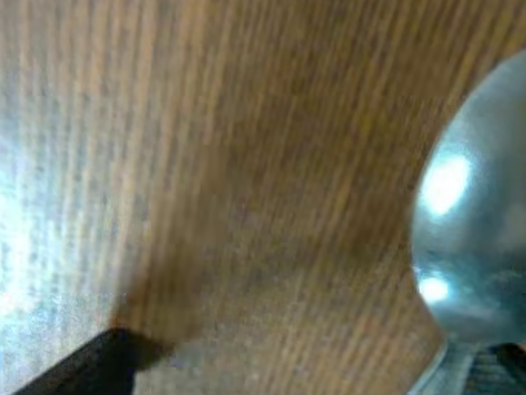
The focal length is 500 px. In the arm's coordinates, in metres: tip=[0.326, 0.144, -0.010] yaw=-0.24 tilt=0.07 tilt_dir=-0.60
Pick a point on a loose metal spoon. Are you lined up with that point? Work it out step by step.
Loose metal spoon: at (519, 238)
Spot straight below the gripper: (294, 342)
Gap right in the image ≈ 0.035 m
Gap up in the image ≈ 0.030 m
Image right, in the arm's axes = (cos(yaw), sin(yaw)) = (cos(-0.24), sin(-0.24)) = (0.971, -0.238)
Image up, in the arm's axes = (-sin(yaw), cos(yaw)) = (0.238, 0.971)
Move = gap right · image right + gap up · image up = 0.035 · (0.971, -0.238) + 0.030 · (0.238, 0.971) = (0.041, 0.021) m
New position = tip + move = (0.326, 0.144) + (0.041, 0.021) = (0.367, 0.165) m
Distance to move = √(0.041² + 0.021²) = 0.046 m
Lined up (within 0.02 m)? 0.046 ≥ 0.02, so no
